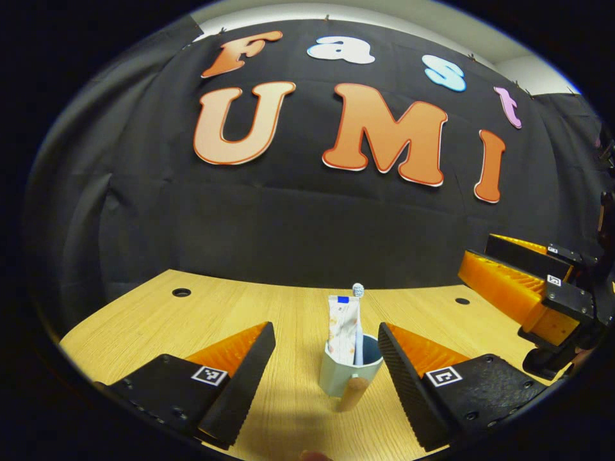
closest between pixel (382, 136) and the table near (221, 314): table near (221, 314)
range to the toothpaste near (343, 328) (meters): 0.23
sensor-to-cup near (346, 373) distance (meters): 0.19
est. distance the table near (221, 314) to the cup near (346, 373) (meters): 0.37
